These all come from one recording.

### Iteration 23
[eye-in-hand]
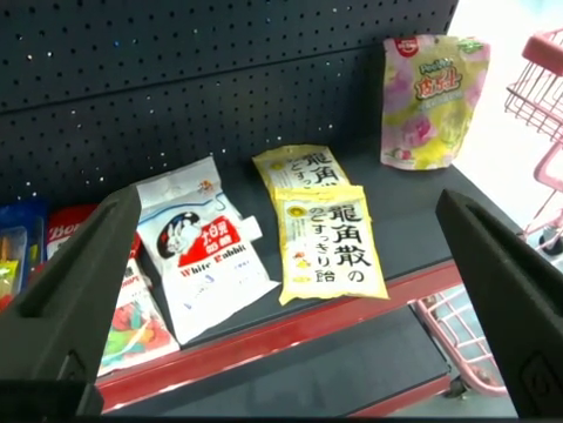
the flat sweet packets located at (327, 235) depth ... 0.525m

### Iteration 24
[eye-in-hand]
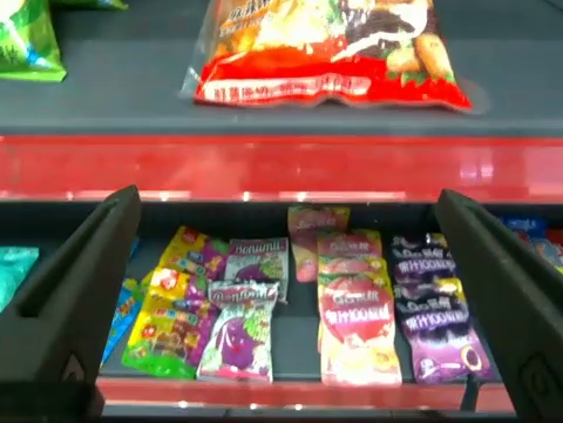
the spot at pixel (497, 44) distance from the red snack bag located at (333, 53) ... 0.183m
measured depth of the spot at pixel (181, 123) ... 0.237m
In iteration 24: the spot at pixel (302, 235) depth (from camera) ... 0.695m
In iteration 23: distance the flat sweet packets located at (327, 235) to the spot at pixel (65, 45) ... 0.394m
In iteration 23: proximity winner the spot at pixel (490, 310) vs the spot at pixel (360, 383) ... the spot at pixel (490, 310)
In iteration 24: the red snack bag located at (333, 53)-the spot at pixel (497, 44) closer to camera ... the red snack bag located at (333, 53)
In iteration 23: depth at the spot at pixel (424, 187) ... 0.637m
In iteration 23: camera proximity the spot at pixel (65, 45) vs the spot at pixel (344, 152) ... the spot at pixel (65, 45)
